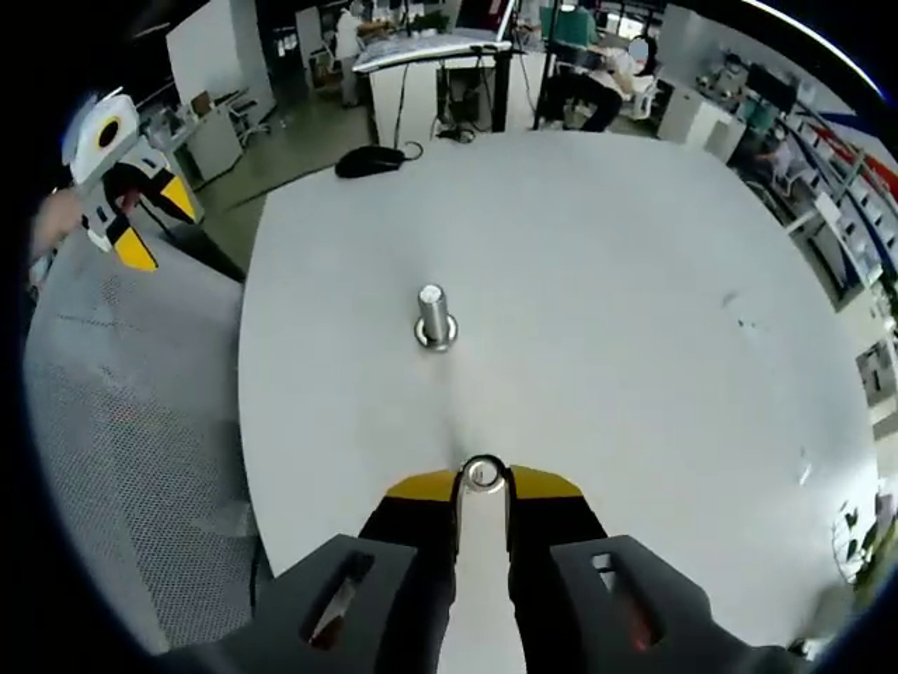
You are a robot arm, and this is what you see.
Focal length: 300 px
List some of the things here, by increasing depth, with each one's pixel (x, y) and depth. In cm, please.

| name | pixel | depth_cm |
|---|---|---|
| silver metal bolt | [435, 329] | 22.5 |
| white desk | [622, 318] | 27.0 |
| black computer mouse | [364, 160] | 36.7 |
| white cabinet | [418, 113] | 154.4 |
| white desk | [418, 115] | 156.5 |

